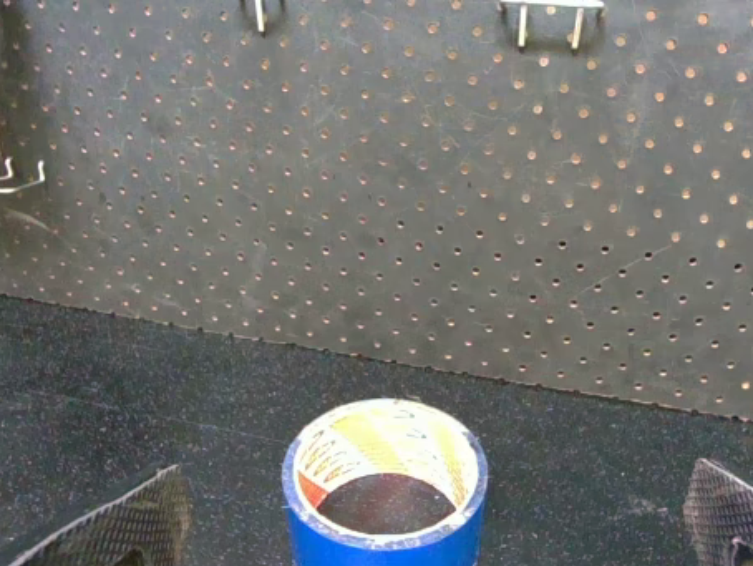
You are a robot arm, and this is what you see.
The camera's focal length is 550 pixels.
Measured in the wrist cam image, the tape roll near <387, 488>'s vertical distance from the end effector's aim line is 6.1 inches down.
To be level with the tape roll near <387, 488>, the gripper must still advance 5.5 inches.
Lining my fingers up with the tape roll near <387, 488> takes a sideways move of 1.2 inches left.
